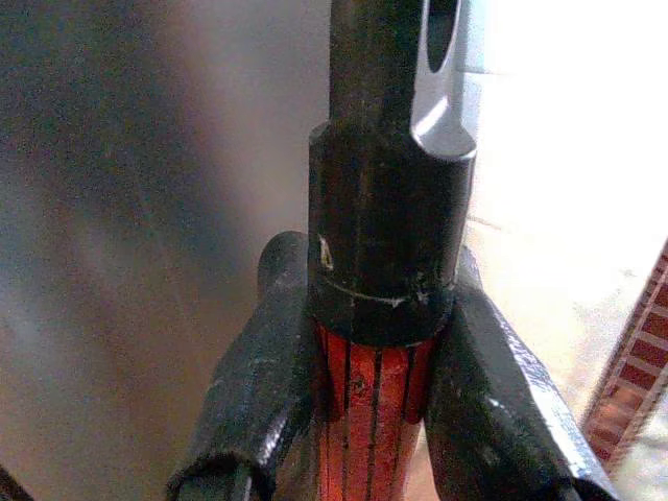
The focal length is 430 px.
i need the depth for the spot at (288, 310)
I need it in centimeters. Its depth is about 6.9 centimeters.
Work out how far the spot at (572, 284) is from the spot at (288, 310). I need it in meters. 0.663 meters
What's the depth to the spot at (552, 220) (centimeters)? Its depth is about 60.9 centimeters.
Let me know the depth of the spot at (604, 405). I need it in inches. 26.4 inches.
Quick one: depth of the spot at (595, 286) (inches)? Close to 23.7 inches.
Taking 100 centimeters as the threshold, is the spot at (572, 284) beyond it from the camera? no
